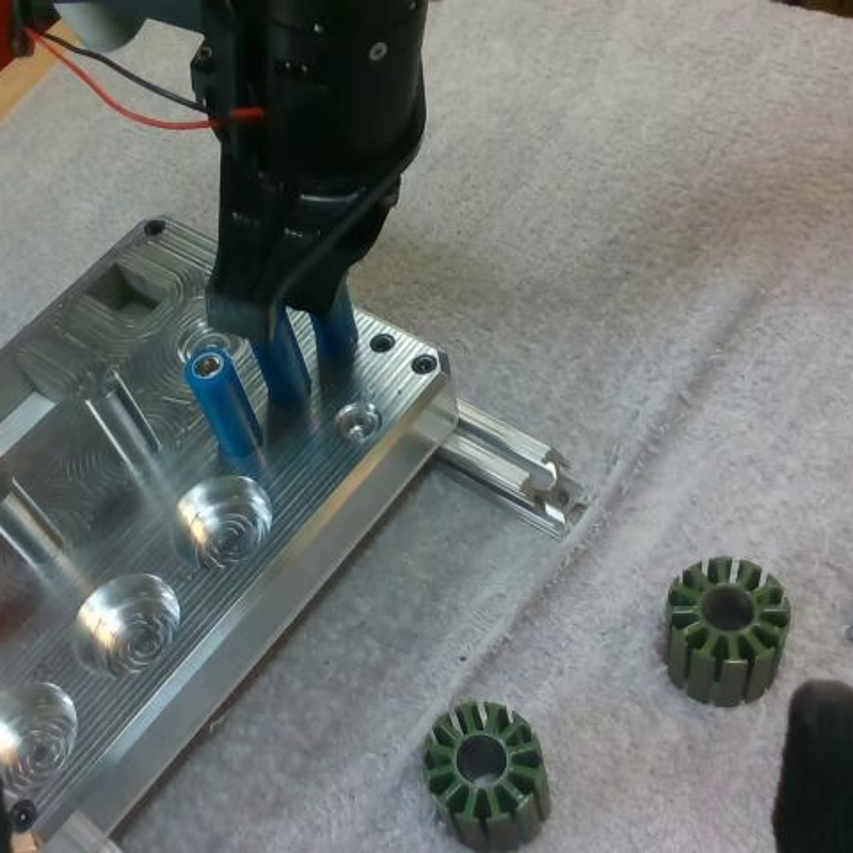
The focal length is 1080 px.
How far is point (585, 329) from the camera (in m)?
0.49
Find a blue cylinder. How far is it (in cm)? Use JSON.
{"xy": [208, 372], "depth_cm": 39.5}
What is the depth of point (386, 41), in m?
0.29
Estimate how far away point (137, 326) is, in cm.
47.4
